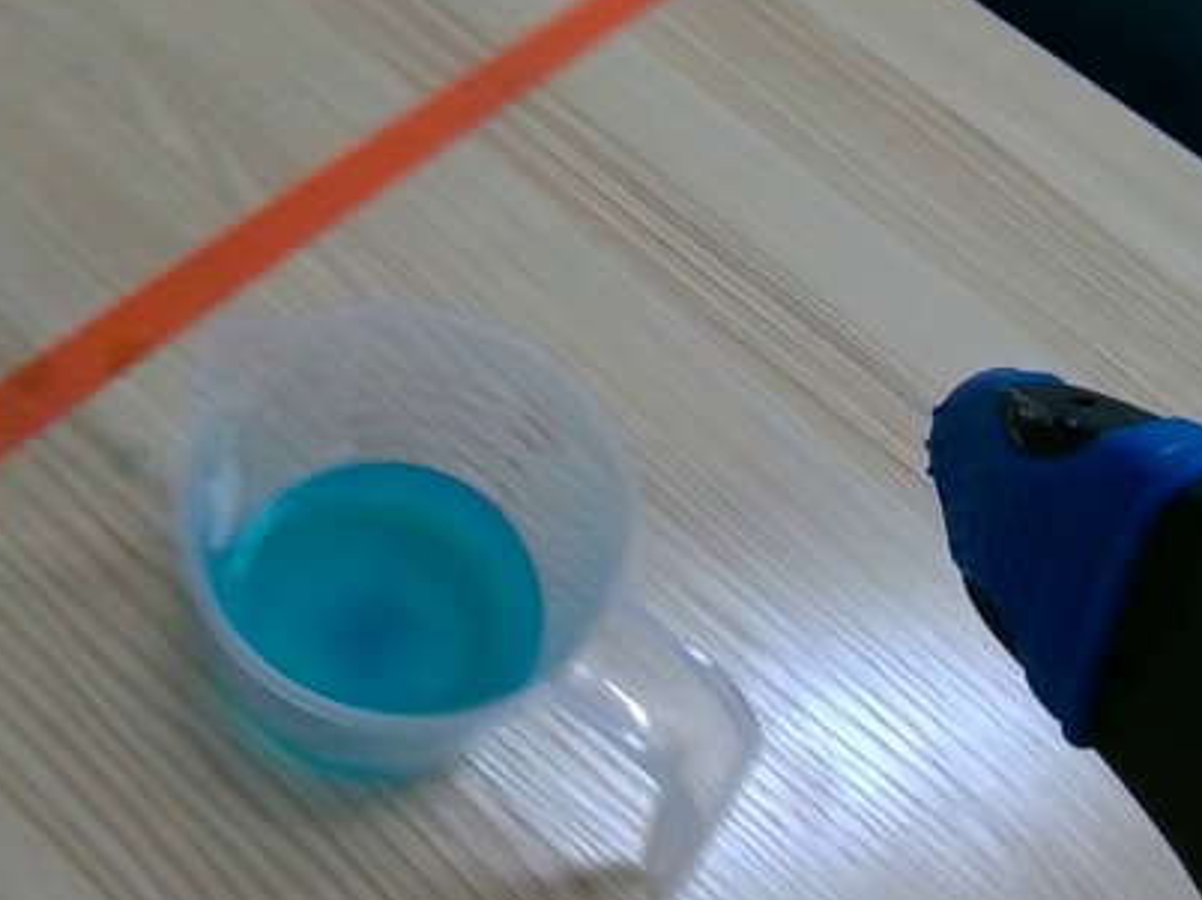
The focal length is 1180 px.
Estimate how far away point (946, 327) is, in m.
0.412
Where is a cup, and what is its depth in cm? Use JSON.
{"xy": [441, 414], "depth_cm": 27.8}
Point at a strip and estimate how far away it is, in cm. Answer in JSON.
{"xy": [34, 393], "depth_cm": 31.9}
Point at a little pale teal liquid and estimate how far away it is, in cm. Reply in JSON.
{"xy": [381, 584], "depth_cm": 29.6}
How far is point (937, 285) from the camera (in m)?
0.421
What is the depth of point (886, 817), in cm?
31.4
